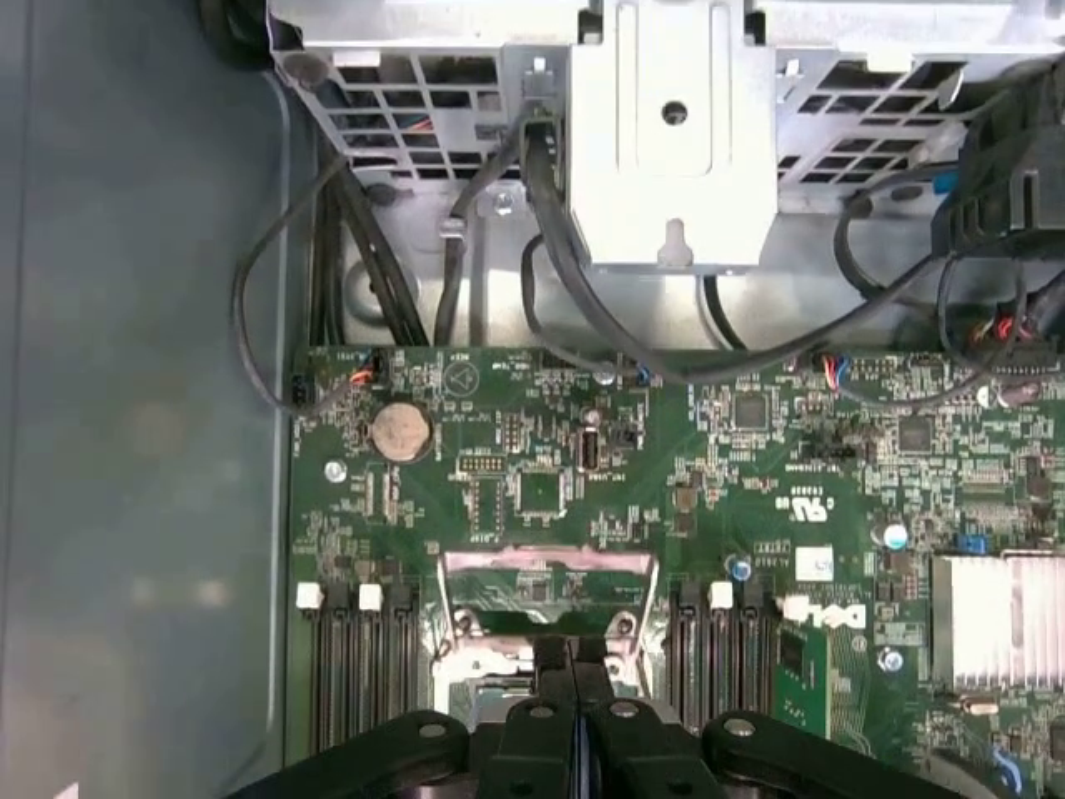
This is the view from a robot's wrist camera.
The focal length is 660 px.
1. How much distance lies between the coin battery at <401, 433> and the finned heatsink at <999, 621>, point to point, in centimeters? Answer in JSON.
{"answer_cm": 21.1}
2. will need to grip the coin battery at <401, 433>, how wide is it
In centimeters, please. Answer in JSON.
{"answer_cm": 2.0}
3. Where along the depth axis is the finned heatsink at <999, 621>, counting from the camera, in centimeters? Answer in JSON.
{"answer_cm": 21.8}
